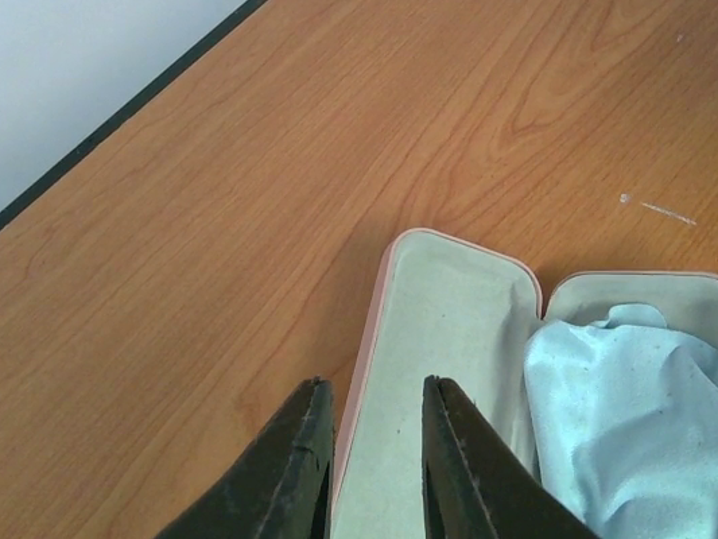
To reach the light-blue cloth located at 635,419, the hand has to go right.
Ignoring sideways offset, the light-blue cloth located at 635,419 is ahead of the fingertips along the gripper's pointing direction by 6.9cm.
